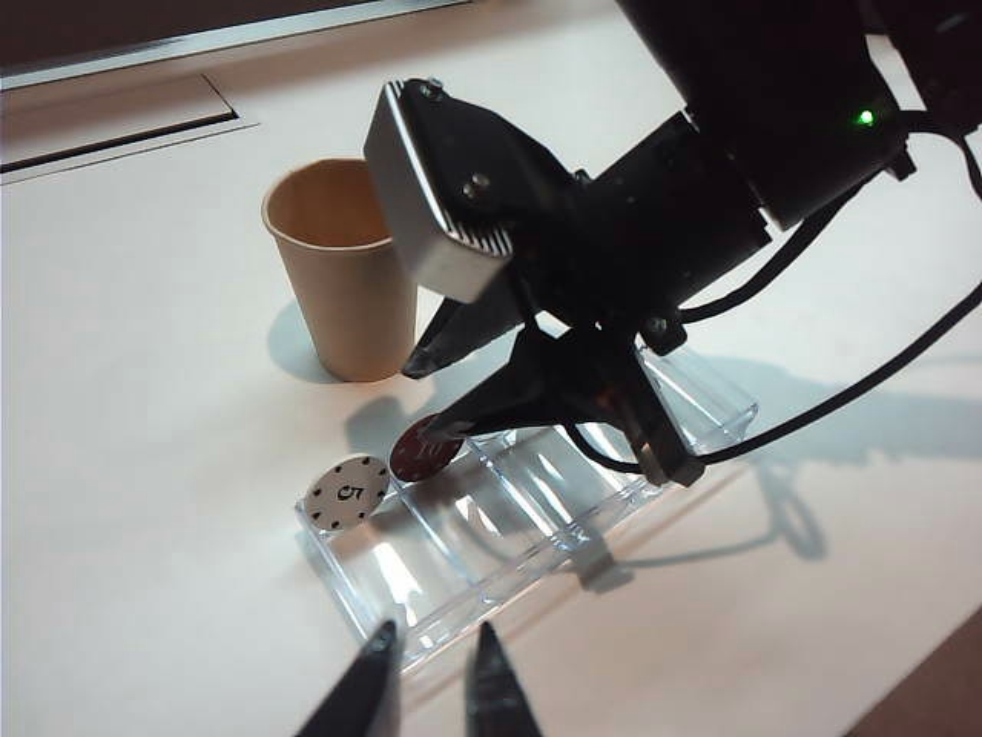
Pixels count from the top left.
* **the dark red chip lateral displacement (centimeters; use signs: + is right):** -3.0
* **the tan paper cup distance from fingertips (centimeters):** 23.2
